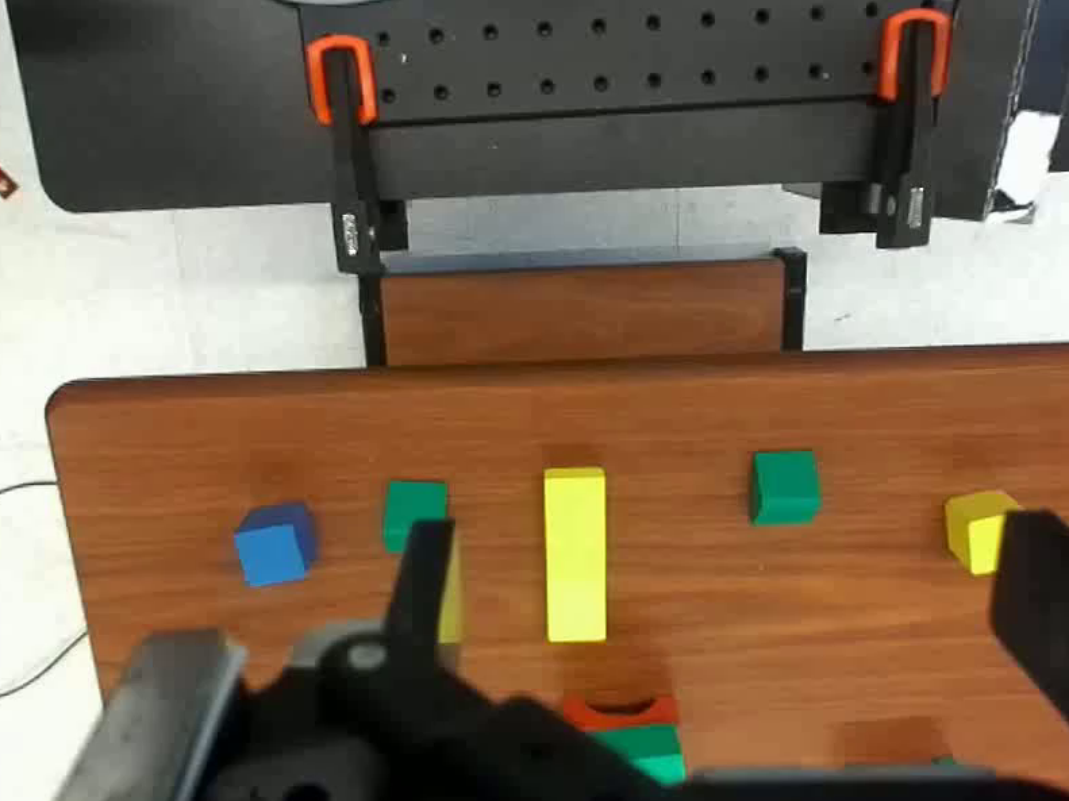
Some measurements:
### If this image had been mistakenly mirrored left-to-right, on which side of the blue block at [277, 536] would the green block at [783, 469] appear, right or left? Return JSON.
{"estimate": "left"}

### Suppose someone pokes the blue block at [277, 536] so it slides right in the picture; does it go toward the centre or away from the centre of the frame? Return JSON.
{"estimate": "toward the centre"}

